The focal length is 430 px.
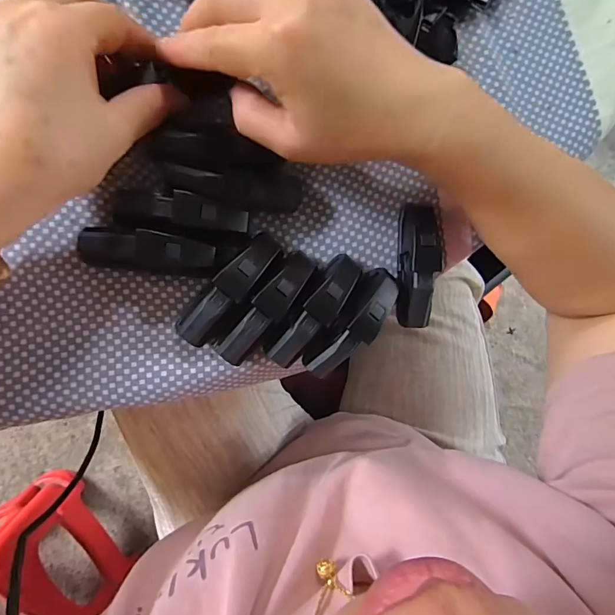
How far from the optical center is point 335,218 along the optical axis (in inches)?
10.24

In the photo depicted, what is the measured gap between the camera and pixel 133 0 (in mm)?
245

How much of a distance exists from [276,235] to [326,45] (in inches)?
4.09

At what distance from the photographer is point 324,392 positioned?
2.026ft

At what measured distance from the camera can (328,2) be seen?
0.595 ft

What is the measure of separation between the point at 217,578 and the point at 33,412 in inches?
5.22

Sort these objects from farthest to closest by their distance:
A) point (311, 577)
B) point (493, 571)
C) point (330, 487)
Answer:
point (330, 487) → point (311, 577) → point (493, 571)

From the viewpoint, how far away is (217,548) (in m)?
0.243

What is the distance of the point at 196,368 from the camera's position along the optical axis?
0.806ft

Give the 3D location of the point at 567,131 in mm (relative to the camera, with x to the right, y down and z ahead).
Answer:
(170, -116, 282)

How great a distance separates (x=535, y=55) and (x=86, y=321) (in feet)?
1.054

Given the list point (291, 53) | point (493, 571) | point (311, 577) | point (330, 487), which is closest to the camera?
point (291, 53)

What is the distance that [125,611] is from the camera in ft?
0.748

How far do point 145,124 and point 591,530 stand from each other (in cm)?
28.8

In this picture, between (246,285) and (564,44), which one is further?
(564,44)

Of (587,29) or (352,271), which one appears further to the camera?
(587,29)

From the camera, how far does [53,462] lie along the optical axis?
989 millimetres

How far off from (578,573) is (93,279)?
280 millimetres

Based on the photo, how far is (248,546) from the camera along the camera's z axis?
9.38 inches

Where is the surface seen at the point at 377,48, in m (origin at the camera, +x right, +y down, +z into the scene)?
(0.030, -0.112, 0.188)

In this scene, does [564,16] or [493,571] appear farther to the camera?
[564,16]

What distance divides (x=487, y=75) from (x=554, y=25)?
0.195ft

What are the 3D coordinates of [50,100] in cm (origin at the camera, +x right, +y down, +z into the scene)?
(-10.1, -8.1, 17.3)
